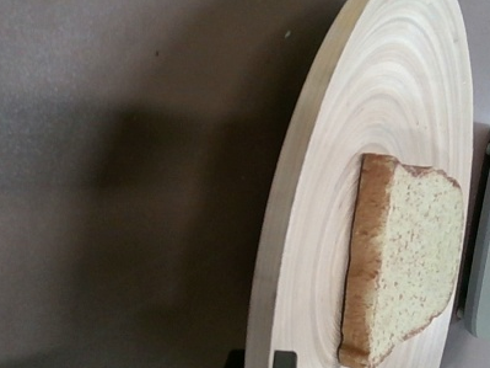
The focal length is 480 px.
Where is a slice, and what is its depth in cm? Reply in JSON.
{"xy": [410, 211], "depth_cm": 26.9}
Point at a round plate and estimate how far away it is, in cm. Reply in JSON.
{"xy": [388, 85], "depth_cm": 24.9}
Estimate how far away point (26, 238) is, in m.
0.140
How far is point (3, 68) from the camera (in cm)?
12.8
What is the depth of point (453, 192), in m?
0.318
